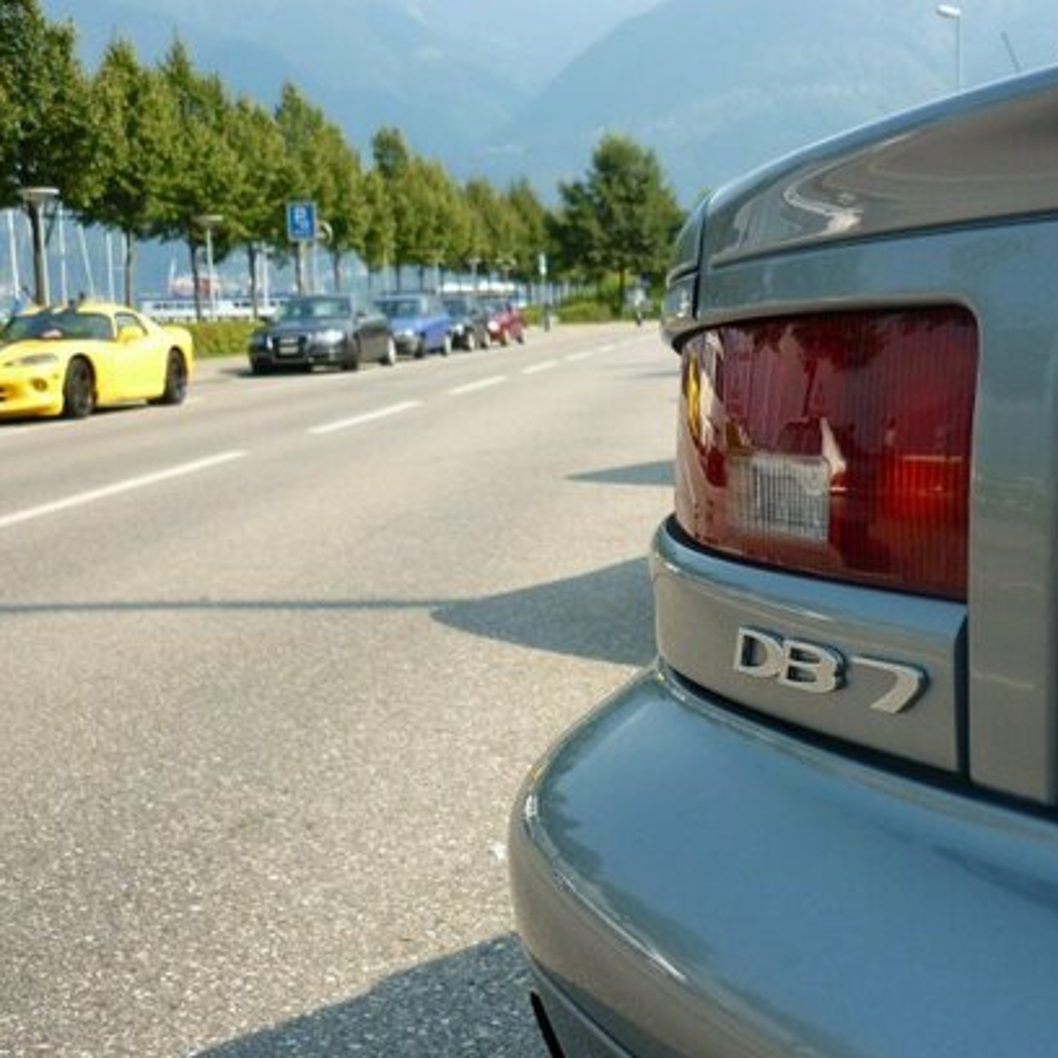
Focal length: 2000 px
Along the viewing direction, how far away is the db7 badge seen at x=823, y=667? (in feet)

4.5 ft

